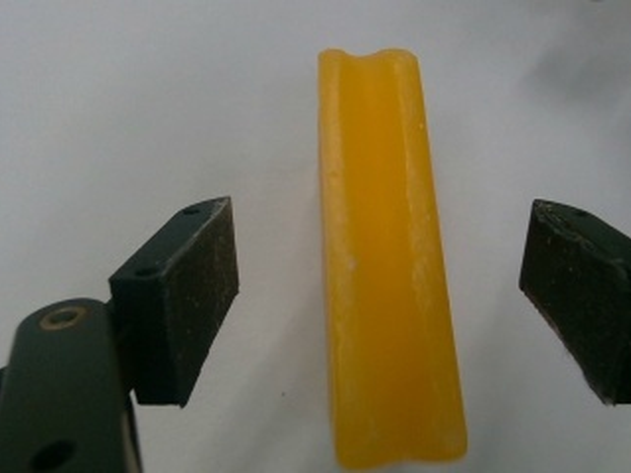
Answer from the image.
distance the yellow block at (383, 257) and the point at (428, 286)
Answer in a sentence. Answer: In the real scene, the yellow block at (383, 257) and the point at (428, 286) are separated by 1.3 cm, point to point.
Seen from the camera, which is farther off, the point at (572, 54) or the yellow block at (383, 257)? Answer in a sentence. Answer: Out of the point at (572, 54) and the yellow block at (383, 257), the one further from the camera is the point at (572, 54).
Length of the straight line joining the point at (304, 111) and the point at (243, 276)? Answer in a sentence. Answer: A straight line from the point at (304, 111) to the point at (243, 276) would be 7.8 cm long.
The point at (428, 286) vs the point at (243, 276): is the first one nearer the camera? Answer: yes
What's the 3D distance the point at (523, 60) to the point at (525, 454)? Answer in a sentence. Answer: The distance separating the point at (523, 60) and the point at (525, 454) is roughly 17.4 cm.
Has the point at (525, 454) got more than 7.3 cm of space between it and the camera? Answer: yes
